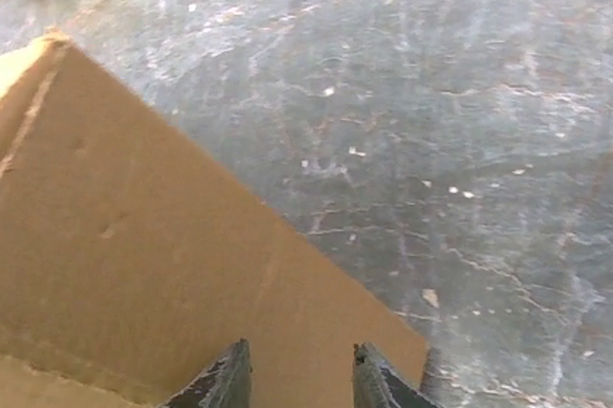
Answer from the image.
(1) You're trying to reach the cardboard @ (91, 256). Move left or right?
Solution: left
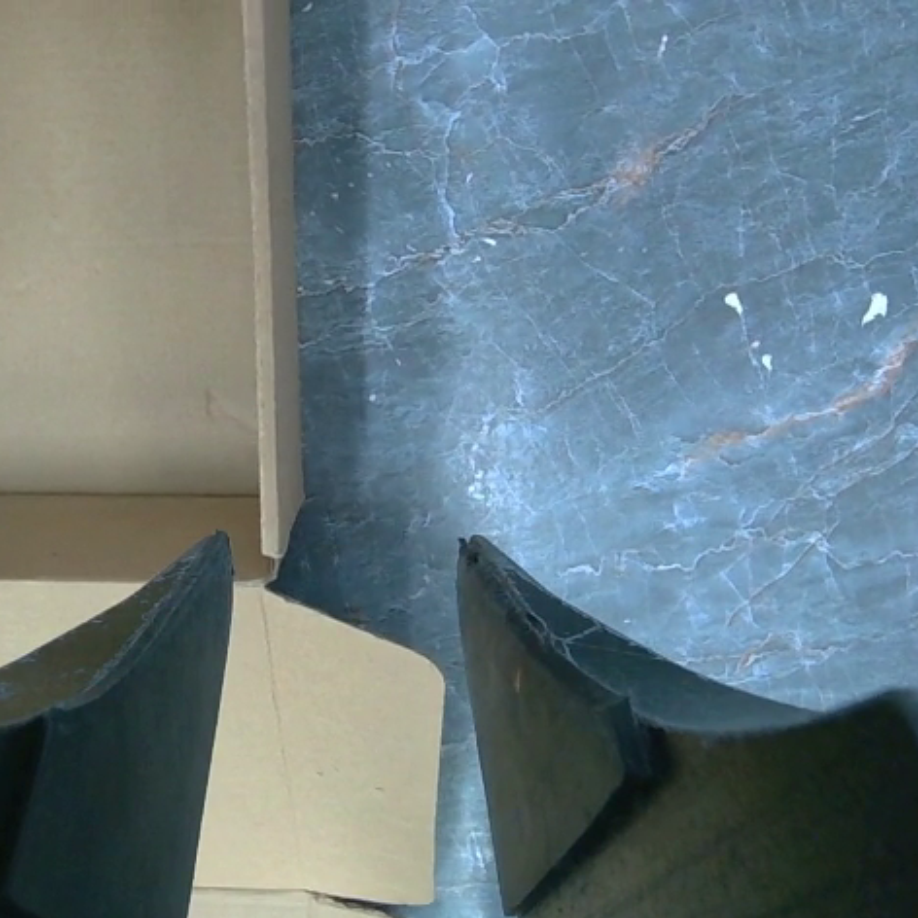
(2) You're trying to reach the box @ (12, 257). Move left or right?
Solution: left
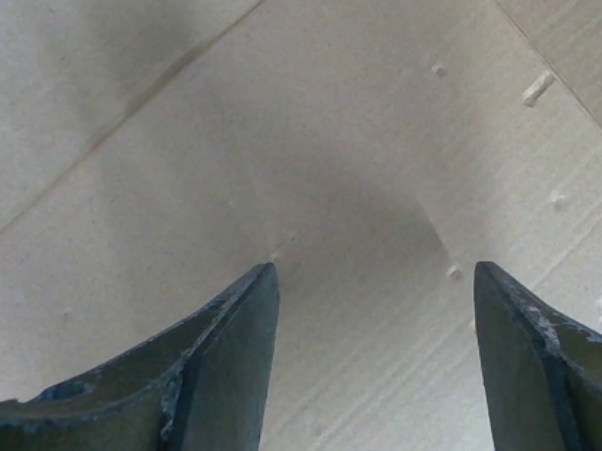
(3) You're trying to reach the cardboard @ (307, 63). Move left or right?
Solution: left
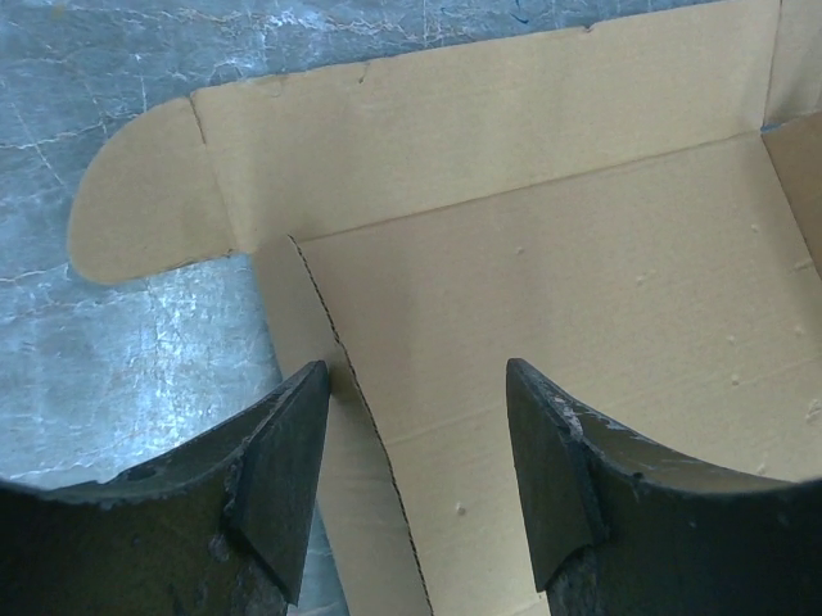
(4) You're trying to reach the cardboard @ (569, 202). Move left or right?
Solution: right
